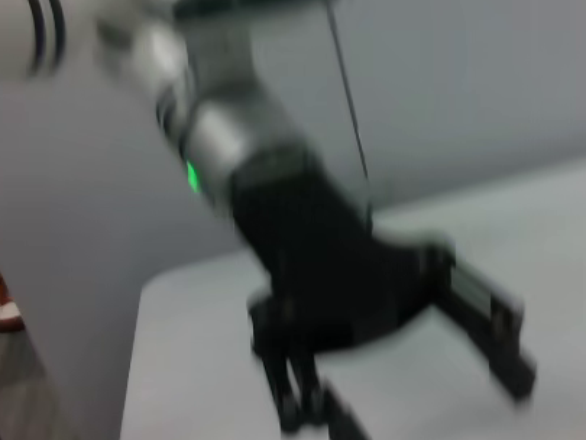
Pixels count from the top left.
Operator: Tell me the distance from the camera to pixel [572, 187].
Robot: ~67.3 cm
Operator: what is distance of pixel [81, 207] to the camera
Robot: ~80.9 cm
Operator: Please give distance of pixel [81, 207] from pixel [77, 201].
Robot: ~0.7 cm
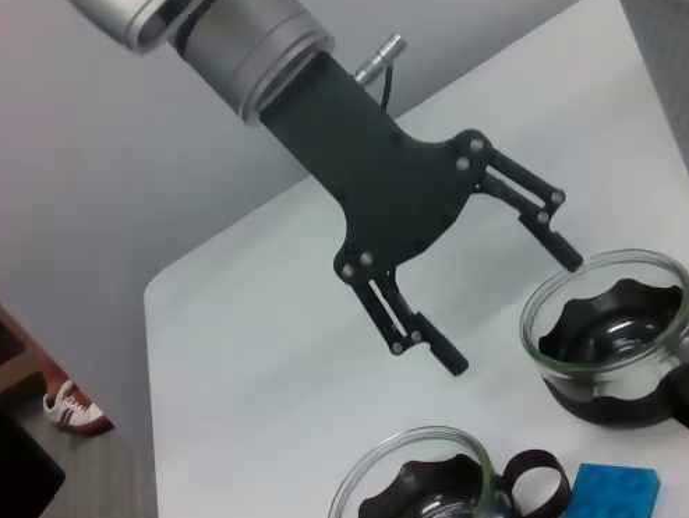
Operator: Tell me the distance from the camera to pixel [122, 138].
Robot: ~78.7 cm
Operator: what is distance of pixel [530, 45] to the camera
Robot: ~74.9 cm
Operator: Please give distance of pixel [661, 87] from pixel [122, 138].
Robot: ~52.2 cm
